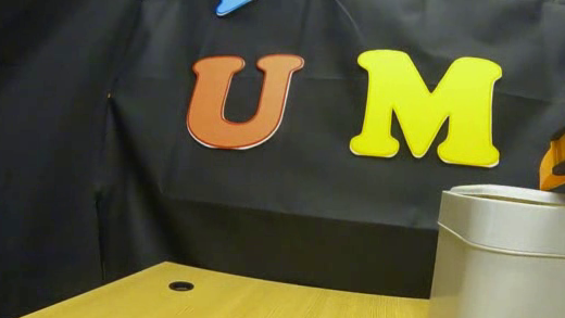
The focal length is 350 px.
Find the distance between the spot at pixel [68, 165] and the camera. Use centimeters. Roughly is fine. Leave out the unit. 80
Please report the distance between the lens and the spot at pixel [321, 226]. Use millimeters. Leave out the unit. 745
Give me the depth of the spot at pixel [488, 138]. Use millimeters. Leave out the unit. 685
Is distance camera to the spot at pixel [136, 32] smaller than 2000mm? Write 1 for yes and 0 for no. 1
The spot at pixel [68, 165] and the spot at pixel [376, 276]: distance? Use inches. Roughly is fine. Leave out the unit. 33
